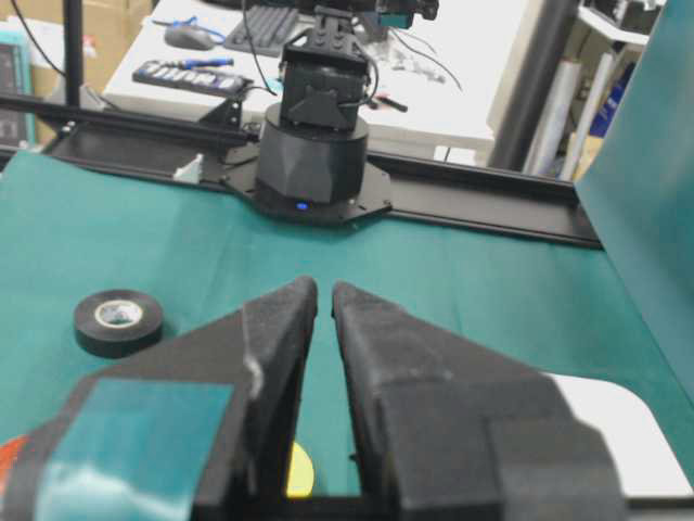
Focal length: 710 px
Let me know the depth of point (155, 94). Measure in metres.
1.152 metres

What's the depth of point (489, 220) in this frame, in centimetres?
88.3 centimetres

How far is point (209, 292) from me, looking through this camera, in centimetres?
64.7 centimetres

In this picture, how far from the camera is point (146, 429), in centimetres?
8.0 centimetres

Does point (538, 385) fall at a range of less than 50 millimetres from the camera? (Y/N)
N

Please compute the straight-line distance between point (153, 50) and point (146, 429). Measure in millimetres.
1358 millimetres

